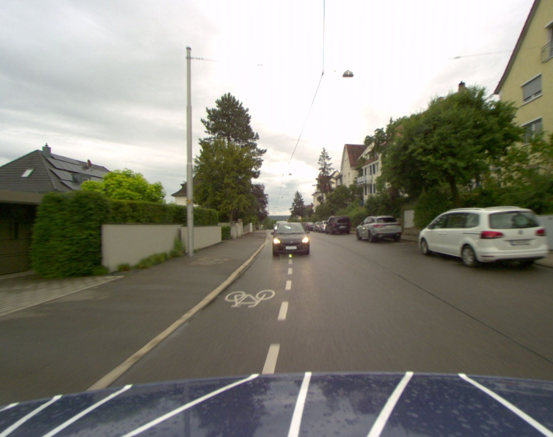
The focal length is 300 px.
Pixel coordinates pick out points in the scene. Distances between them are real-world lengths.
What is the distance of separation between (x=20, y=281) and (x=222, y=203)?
2181cm

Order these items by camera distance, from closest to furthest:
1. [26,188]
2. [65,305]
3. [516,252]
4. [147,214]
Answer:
1. [65,305]
2. [516,252]
3. [147,214]
4. [26,188]

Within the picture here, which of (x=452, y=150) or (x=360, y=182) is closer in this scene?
(x=452, y=150)

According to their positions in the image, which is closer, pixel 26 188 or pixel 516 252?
pixel 516 252

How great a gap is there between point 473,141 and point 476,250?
906 centimetres

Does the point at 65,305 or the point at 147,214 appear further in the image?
the point at 147,214

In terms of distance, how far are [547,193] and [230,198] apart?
25.0 metres

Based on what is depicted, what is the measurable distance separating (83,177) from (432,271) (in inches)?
1428

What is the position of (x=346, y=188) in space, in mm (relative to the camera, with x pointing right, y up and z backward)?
(12179, 5070, -50247)

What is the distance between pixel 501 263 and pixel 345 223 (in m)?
22.9

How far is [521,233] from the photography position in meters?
6.99

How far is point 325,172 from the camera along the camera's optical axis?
61056 mm

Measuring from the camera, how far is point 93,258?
8.71 meters

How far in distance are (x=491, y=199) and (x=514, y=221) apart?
9.21m

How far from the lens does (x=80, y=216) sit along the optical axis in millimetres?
8646

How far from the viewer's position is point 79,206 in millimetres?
8633

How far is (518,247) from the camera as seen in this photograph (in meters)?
6.97

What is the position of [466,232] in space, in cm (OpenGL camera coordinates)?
(548, -41, -804)

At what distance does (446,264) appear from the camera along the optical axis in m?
8.93

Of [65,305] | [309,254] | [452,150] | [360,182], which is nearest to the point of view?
[65,305]

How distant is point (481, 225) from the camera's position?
293 inches

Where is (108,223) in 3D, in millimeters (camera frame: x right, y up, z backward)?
(-4889, -144, -9503)

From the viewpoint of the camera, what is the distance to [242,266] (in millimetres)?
10694
